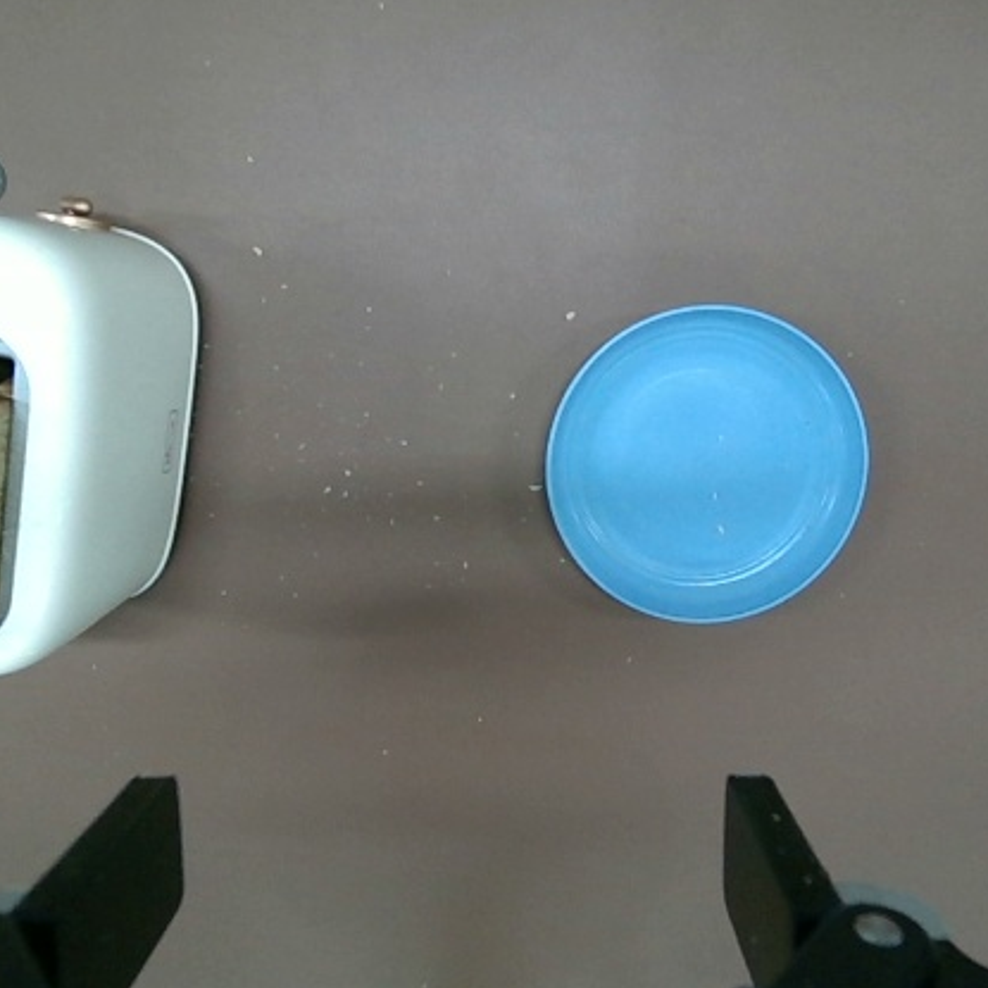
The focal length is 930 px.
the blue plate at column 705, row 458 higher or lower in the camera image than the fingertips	higher
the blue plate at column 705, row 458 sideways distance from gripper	5.1 in right
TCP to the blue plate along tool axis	16.6 in
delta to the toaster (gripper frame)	8.3 in left, 2.0 in up and 10.2 in forward
